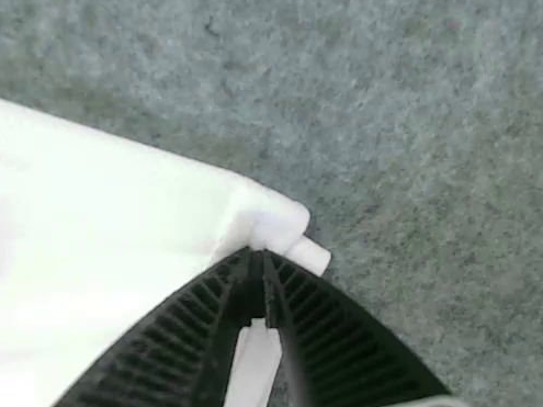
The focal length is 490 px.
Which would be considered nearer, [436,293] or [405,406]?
[405,406]

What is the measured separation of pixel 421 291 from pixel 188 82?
0.255 feet

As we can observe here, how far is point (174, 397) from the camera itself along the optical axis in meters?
0.086

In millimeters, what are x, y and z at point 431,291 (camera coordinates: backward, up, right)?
(-126, -23, 41)

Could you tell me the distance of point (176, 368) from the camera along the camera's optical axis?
93mm

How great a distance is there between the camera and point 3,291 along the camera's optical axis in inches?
5.28

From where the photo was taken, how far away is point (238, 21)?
0.111 metres

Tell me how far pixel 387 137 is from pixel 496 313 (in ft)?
0.181

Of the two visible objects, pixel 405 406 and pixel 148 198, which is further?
pixel 148 198

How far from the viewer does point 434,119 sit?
0.114 m

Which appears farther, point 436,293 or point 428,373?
point 436,293

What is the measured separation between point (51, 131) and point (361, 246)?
80 mm

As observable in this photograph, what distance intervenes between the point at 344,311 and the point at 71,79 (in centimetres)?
8.0

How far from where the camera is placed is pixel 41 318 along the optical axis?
13.7 centimetres

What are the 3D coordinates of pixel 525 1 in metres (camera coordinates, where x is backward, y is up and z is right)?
(-0.106, 0.045, 0.056)

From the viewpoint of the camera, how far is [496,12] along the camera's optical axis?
10.7 cm

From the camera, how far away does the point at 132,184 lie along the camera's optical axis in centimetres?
12.7

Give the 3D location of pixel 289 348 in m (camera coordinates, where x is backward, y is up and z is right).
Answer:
(-0.099, -0.029, 0.004)

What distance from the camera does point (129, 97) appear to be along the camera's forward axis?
0.117m

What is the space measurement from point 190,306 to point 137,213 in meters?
0.033
